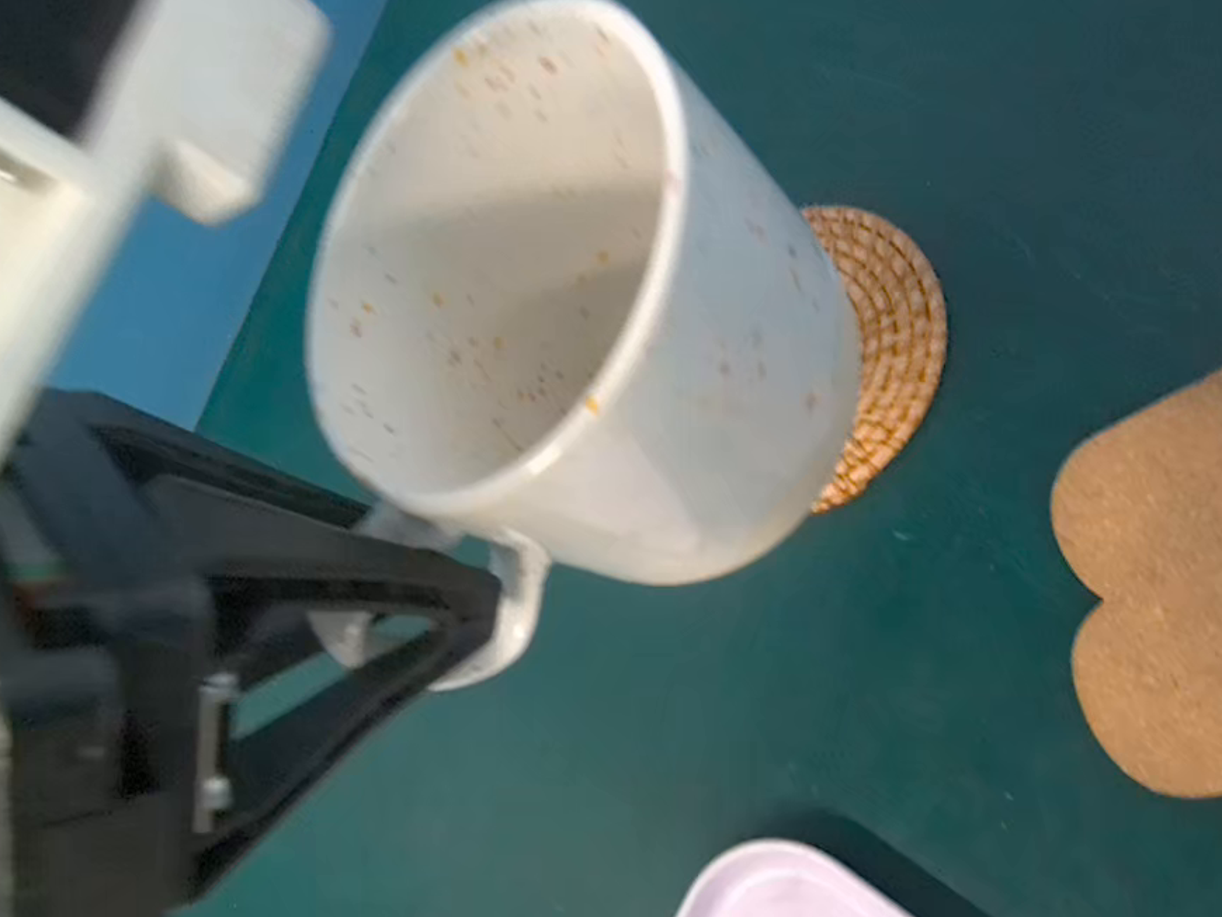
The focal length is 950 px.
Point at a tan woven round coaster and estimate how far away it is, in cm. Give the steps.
Position in the image: (892, 285)
Endpoints: (873, 214), (883, 470)
Apparent span = √((883 − 873)² + (470 − 214)²) = 256 px
Real span ≈ 8.5 cm
Depth = focal length × real span ÷ apparent span = 950 × 8.5 ÷ 256 = 31.5 cm
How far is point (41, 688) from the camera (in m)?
0.110
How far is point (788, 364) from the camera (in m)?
0.175
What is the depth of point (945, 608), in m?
0.288
